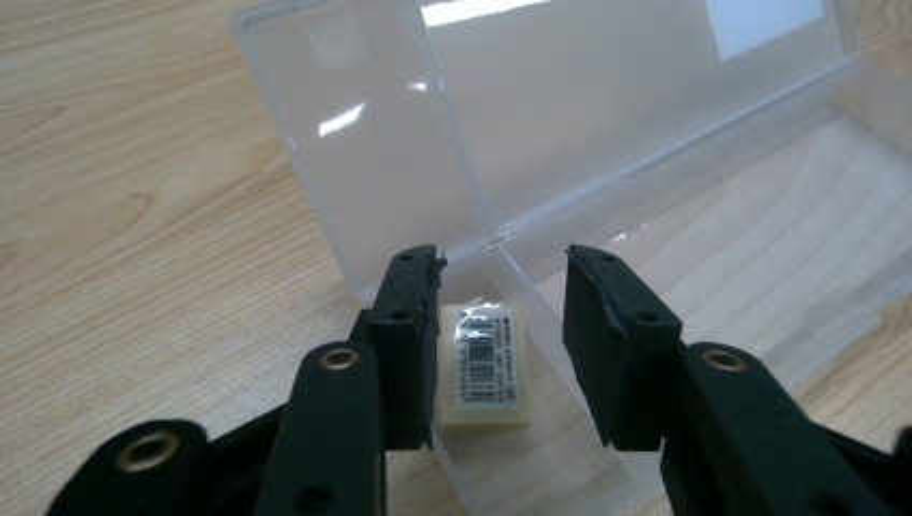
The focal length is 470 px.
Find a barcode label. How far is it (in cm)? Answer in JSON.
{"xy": [485, 349], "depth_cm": 12.2}
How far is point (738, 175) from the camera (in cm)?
17.3
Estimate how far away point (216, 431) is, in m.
0.123
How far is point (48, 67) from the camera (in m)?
0.197
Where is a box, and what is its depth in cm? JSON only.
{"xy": [676, 134], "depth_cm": 15.7}
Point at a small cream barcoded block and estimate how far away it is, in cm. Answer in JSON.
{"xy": [482, 383], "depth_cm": 11.9}
